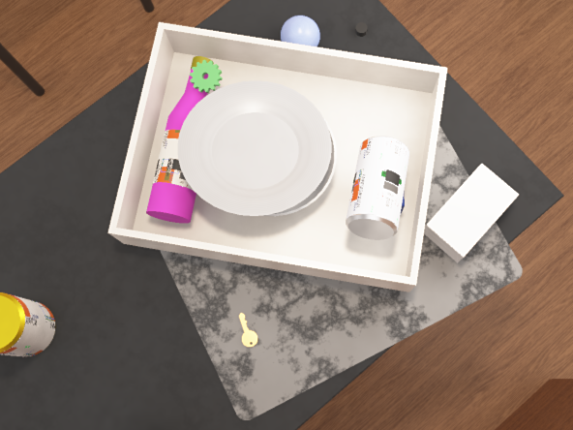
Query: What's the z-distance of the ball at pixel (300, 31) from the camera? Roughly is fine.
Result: 1015 millimeters
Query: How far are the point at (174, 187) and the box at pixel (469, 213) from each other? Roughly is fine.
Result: 394 millimeters
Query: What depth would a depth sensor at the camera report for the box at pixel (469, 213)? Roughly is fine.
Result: 954 millimeters
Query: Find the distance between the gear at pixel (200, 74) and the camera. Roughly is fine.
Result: 1002 millimeters
